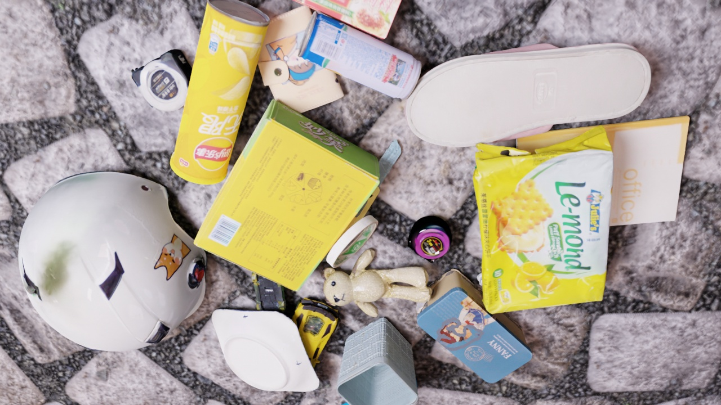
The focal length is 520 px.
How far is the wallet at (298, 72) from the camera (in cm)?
62.3
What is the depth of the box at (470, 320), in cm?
75.6
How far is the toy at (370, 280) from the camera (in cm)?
72.9
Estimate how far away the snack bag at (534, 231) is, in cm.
65.1
